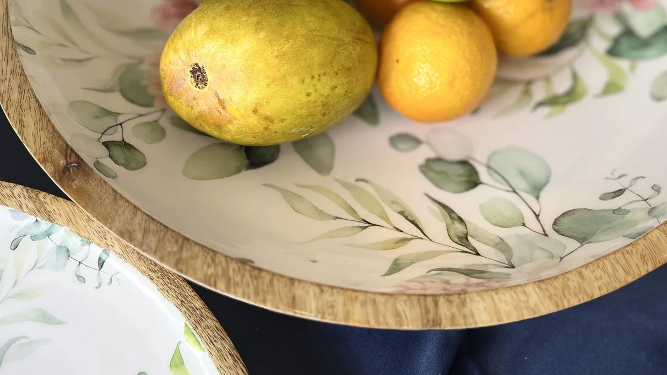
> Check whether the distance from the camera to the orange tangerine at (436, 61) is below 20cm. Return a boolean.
false
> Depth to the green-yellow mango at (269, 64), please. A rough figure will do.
about 55cm
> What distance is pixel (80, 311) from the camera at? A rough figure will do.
about 55cm
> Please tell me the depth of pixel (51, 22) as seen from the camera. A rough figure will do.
about 60cm
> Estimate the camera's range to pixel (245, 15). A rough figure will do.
about 56cm
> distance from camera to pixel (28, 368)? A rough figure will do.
about 54cm
